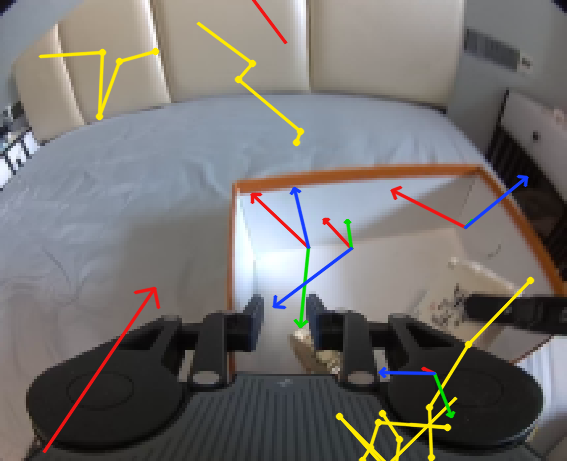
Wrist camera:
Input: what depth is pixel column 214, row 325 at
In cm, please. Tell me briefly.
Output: Around 9.0 centimeters.
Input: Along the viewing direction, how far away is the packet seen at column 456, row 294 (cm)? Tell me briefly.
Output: I'd estimate 16.1 centimeters.
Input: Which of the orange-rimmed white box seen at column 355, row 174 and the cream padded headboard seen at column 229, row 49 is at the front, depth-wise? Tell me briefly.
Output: The orange-rimmed white box sits closer.
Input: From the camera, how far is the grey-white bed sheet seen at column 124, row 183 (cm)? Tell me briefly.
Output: Looks like 46.2 centimeters.
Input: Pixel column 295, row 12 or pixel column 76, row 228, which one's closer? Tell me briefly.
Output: It's pixel column 76, row 228.
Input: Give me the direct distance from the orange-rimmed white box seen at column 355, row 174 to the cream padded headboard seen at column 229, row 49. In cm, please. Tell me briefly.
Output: Close to 63.9 centimeters.
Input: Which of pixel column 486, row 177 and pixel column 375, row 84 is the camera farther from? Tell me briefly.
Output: Pixel column 375, row 84 is the more distant one.
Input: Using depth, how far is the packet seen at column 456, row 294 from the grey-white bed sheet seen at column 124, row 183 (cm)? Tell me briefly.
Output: Estimated: 56.1 centimeters.
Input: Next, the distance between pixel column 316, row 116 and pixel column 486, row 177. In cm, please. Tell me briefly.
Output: It comes to 43.6 centimeters.
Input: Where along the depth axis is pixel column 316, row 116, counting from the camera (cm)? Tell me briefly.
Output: About 57.8 centimeters from the camera.
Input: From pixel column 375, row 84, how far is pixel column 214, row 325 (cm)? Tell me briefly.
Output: I'd say 78.0 centimeters.
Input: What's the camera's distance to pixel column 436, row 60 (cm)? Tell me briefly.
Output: Depth: 53.3 centimeters.
